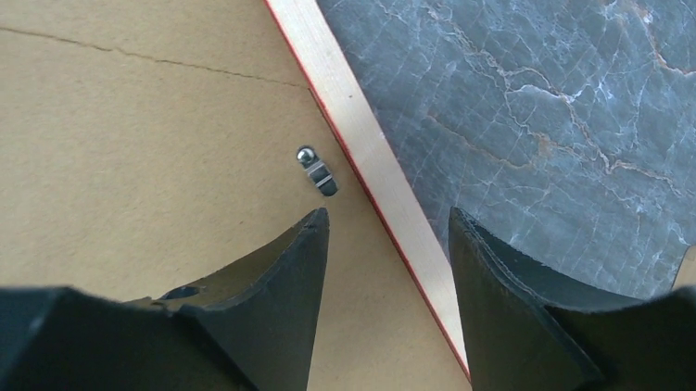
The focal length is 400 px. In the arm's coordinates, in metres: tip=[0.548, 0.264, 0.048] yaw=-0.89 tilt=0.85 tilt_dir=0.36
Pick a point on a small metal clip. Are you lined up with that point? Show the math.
Small metal clip: pixel (315, 168)
Going straight down, the gripper lands at: (374, 208)
Gap right in the image ≈ -0.023 m
Gap up in the image ≈ 0.017 m
Image right, in the arm's axes = (cos(yaw), sin(yaw)) = (cos(-0.89), sin(-0.89)) = (0.629, -0.777)
Image up, in the arm's axes = (-sin(yaw), cos(yaw)) = (0.777, 0.629)
Move = gap right × image right + gap up × image up = -0.023 × (0.629, -0.777) + 0.017 × (0.777, 0.629) = (-0.001, 0.029) m
New position = tip + move = (0.548, 0.264) + (-0.001, 0.029) = (0.547, 0.293) m
Length of the move = √((-0.001)² + 0.029²) = 0.029 m
Lined up (within 0.02 m)? 0.029 ≥ 0.02, so no
